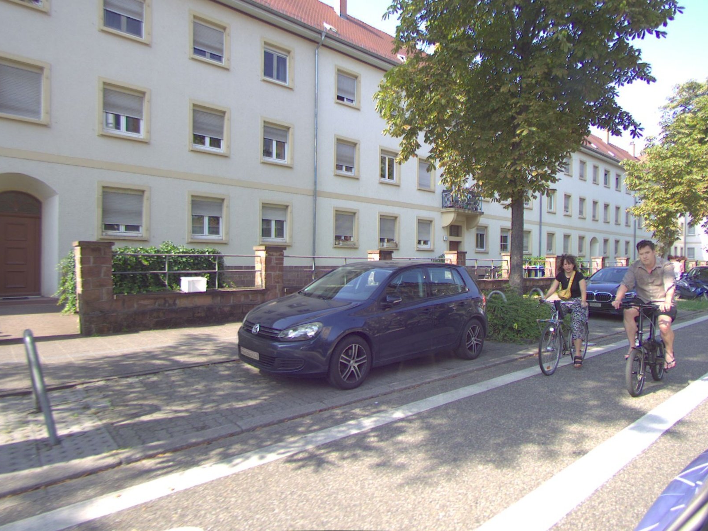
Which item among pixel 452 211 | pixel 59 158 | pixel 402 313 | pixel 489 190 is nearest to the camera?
pixel 402 313

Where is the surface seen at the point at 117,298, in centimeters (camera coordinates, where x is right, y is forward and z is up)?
(-427, 777, -58)

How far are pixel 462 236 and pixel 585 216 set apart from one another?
17.0m

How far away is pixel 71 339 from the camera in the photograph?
7091mm

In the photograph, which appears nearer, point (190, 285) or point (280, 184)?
point (190, 285)

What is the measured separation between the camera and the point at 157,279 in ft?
28.8

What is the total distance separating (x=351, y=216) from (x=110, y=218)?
983 centimetres

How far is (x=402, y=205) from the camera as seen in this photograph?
2165cm

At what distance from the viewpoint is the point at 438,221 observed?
2356cm

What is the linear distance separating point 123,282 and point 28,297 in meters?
6.20

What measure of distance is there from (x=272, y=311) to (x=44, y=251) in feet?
34.9

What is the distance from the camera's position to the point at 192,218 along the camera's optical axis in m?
15.2

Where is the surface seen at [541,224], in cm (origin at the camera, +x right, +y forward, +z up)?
(1312, 3125, 279)

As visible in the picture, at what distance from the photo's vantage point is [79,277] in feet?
24.3

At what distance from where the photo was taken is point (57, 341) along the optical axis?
685cm

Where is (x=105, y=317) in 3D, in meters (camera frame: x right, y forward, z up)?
(-4.37, 7.54, -0.88)

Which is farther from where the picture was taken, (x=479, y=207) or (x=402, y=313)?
(x=479, y=207)

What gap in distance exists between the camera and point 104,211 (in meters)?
13.0

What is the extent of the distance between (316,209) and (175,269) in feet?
31.7

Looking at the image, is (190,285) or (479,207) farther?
(479,207)

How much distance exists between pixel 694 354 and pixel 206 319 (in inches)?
344

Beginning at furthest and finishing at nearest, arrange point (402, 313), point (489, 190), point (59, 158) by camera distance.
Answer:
point (59, 158) → point (489, 190) → point (402, 313)

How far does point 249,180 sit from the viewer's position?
1608cm
